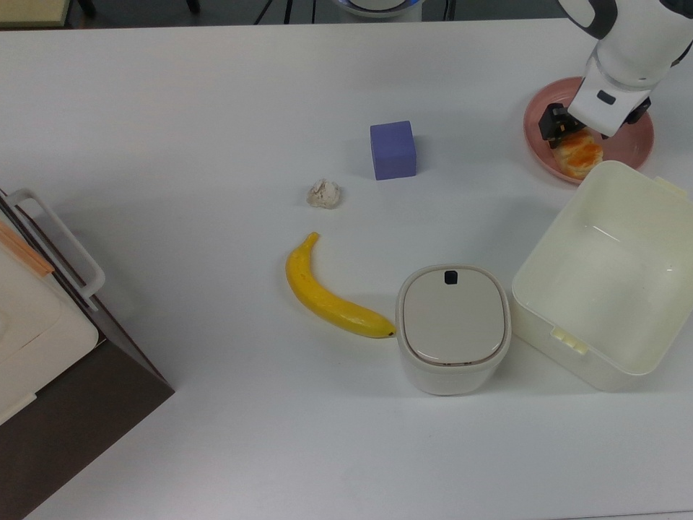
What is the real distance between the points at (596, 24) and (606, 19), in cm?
1.5
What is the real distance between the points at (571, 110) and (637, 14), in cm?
13.9
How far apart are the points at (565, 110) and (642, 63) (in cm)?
17.3
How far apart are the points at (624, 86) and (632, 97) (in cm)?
1.9
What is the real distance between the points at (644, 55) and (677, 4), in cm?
6.7
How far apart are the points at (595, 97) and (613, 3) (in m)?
0.113
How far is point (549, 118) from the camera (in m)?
0.877
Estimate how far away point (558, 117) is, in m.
0.859
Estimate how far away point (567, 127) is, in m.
0.898
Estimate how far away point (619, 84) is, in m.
0.747
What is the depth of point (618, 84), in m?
0.746
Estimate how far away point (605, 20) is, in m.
0.691
